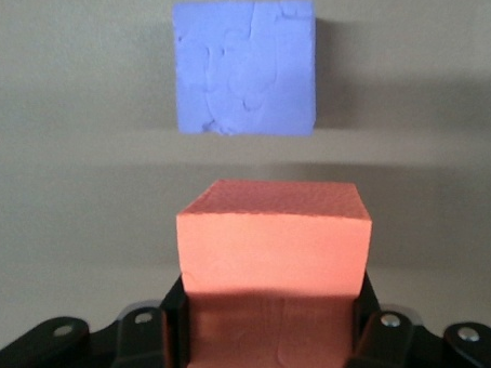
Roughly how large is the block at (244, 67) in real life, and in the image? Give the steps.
Physical span ≈ 6.1 cm
Opposite edges: (175, 69), (313, 66)
Span in pixels = sqrt((313 - 175)^2 + (69 - 66)^2) = 138 px
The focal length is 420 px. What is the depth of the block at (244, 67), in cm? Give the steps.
Depth = focal length * physical span / span in pixels = 420 * 6.1 / 138 = 18.6 cm
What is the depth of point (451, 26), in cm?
23.1
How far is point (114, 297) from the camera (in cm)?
27.3
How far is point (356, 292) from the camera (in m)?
0.126
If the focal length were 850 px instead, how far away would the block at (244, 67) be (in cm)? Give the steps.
Depth = focal length * physical span / span in pixels = 850 * 6.1 / 138 = 37.6 cm
